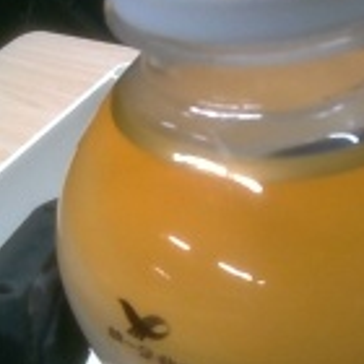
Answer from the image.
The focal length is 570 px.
Is the orange bottle near (289, 297) in excess of 10 cm from the lens? Answer yes or no. no
In terms of distance to the camera, which is greater: point (110, 281) or point (55, 11)? Point (55, 11) is the more distant one.
Which of point (9, 360) or point (126, 63) is the shorter distance from the camera? Point (9, 360), I think.
Point (147, 175) is how far from the camera, in centimetres? The camera is 6.3 cm from point (147, 175).
depth from camera for point (175, 141)
(Unit: centimetres) 6.2 cm or so.
For this image, determine the depth of point (266, 339). (Unit: centimetres) Depth: 5.5 cm.
